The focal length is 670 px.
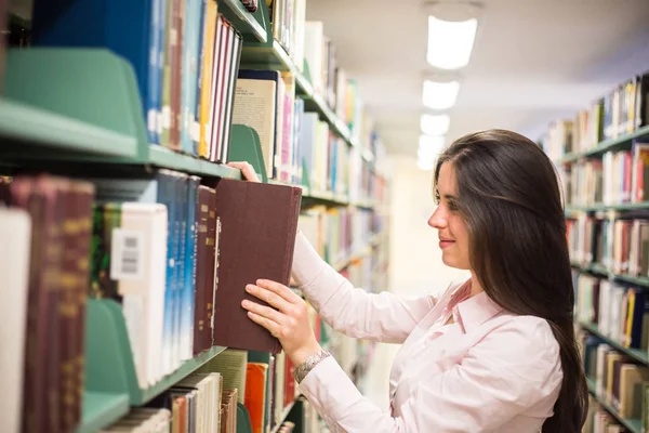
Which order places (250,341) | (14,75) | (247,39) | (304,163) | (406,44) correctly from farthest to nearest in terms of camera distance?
1. (406,44)
2. (304,163)
3. (247,39)
4. (250,341)
5. (14,75)

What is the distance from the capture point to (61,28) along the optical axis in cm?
109

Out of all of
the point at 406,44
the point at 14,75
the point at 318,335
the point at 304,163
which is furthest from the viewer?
the point at 406,44

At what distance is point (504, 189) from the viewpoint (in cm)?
162

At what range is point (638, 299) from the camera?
398 cm

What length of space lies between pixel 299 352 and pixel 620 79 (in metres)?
4.95

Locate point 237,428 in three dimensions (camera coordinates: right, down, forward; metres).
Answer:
(-0.23, 0.56, 1.78)

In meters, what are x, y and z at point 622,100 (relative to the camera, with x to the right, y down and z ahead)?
(1.94, -0.76, 4.34)

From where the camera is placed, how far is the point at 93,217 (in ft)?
3.34

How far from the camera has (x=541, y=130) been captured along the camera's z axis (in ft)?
30.2

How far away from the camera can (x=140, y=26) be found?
1.05m

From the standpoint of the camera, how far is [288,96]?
2174 millimetres

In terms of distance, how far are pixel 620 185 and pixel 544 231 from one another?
3114 millimetres

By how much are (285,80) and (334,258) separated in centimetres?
168

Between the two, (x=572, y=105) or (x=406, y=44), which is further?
(x=572, y=105)

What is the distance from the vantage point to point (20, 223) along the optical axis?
705 mm

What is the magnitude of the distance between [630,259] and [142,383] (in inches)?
149

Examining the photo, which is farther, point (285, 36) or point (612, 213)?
point (612, 213)

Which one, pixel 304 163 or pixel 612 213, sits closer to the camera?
pixel 304 163

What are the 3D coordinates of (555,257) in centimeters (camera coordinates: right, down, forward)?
(57, 10, 164)

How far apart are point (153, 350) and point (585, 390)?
1197 mm

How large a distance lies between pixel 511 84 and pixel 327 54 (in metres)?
2.86

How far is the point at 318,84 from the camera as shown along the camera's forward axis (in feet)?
10.0
